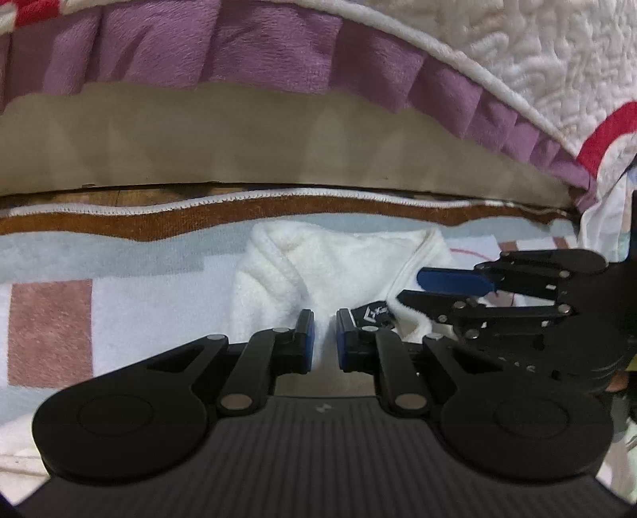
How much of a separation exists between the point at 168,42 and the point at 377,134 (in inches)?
6.52

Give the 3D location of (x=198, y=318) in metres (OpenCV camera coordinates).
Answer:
(-0.060, 0.035, 0.135)

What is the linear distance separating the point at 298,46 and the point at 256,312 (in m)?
0.14

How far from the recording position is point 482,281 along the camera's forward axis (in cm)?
14.5

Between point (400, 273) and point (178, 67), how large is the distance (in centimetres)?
17.6

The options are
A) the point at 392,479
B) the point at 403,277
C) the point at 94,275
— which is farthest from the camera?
the point at 403,277

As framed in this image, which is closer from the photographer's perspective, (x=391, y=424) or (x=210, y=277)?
(x=391, y=424)

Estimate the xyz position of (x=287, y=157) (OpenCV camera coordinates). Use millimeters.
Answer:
(-25, -67, 214)

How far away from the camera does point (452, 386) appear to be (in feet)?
0.21

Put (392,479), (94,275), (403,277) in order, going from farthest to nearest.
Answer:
(403,277)
(94,275)
(392,479)

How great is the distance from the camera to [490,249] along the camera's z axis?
24.3 cm

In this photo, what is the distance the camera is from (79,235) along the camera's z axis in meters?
0.13

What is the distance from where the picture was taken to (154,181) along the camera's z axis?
0.17 metres

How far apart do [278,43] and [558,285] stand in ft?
0.61

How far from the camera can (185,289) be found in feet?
0.46

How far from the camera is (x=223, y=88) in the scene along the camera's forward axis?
15.4 cm

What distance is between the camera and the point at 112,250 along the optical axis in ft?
0.44

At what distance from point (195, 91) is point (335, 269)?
0.442ft

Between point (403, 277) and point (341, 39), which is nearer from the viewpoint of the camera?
point (341, 39)

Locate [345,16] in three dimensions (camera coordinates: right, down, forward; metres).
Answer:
(0.014, -0.126, 0.126)

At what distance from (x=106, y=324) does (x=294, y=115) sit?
0.17 metres

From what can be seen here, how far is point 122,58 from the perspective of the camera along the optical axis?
0.343 feet

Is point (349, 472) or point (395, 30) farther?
point (395, 30)
